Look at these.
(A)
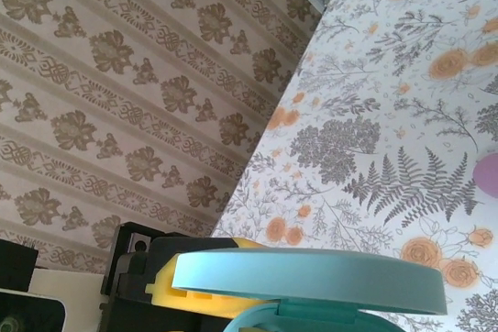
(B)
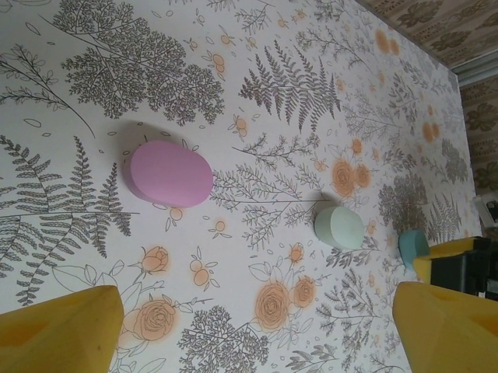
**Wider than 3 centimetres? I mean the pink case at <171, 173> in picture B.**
Yes.

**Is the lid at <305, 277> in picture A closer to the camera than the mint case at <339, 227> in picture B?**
Yes.

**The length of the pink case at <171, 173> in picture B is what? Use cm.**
5.9 centimetres.

